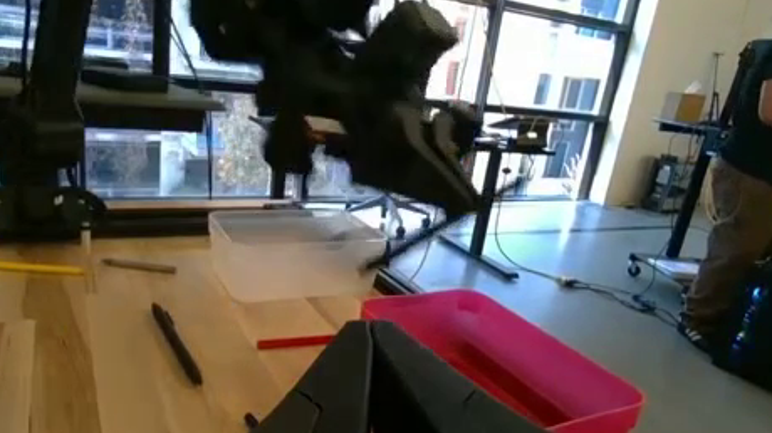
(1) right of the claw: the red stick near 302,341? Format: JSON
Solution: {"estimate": false}
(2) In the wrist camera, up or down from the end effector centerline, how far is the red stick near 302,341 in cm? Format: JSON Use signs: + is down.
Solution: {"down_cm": 20.2}
